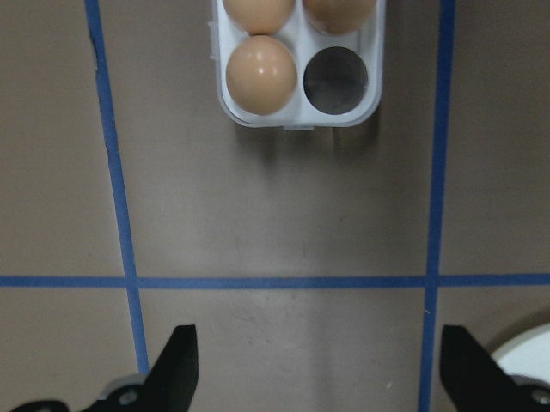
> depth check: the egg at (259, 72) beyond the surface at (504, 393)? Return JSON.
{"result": true}
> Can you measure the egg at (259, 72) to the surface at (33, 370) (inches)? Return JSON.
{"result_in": 13.5}
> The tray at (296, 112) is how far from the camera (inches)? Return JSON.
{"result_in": 10.5}
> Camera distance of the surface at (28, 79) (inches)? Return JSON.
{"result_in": 11.8}
